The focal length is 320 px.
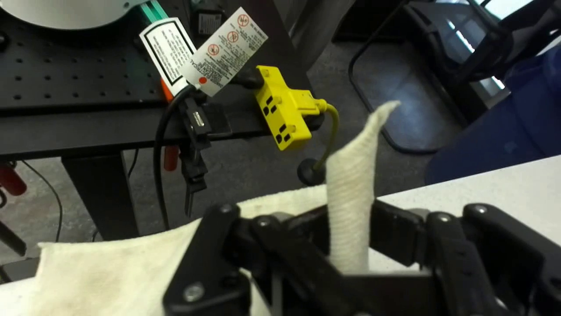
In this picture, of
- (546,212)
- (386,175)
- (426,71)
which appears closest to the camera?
(546,212)

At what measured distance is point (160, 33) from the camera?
385 mm

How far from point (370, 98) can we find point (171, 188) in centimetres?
126.7

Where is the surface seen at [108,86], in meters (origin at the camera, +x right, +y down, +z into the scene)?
(-0.207, -0.086, 0.384)

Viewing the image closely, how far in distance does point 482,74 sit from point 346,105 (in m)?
0.66

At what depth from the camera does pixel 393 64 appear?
7.086ft

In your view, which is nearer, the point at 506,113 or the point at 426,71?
the point at 506,113

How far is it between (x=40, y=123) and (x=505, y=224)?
42.4 centimetres

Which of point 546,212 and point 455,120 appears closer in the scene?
point 546,212

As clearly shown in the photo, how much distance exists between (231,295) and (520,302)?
0.284 feet

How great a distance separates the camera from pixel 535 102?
1.09m

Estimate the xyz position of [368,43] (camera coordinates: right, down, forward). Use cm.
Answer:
(50.9, -67.4, 188.4)

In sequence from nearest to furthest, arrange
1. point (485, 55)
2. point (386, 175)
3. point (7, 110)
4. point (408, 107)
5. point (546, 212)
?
point (7, 110) < point (546, 212) < point (485, 55) < point (386, 175) < point (408, 107)

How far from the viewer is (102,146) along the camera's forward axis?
1.227ft

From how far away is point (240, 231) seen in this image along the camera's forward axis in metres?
0.12

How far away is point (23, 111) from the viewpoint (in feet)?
1.13

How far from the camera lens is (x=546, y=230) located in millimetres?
364

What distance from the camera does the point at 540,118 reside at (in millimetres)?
1078

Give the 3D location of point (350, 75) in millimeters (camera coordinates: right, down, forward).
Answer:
(410, -494, 1914)

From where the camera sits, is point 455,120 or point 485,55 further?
point 455,120

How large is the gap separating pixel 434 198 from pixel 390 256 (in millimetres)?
265

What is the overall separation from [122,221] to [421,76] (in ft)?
6.92

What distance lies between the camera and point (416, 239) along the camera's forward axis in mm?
102
